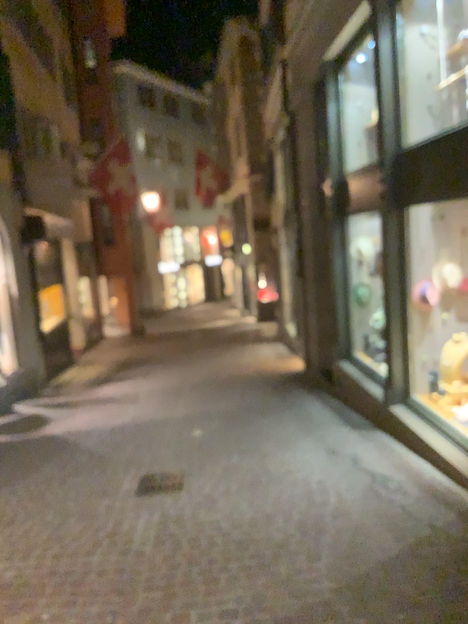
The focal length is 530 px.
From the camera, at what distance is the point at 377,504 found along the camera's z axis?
11.4ft

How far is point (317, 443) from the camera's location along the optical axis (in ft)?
16.0

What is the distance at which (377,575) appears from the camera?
2.70m

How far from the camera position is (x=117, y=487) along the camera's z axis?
4219 mm

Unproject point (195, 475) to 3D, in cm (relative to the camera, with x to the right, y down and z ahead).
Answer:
(-31, 138, 434)

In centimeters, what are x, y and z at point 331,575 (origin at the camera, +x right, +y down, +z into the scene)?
(51, 139, 275)

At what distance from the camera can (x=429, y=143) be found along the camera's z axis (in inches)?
160

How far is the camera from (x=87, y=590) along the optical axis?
2.84 metres

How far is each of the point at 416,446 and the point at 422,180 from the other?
85.2 inches

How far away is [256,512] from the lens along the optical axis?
3551 mm

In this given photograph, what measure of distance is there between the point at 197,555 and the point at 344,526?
0.89m

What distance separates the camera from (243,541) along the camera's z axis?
10.4ft

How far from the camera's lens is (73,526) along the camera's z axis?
11.8ft

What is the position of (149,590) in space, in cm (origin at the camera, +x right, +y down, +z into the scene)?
(-44, 149, 279)
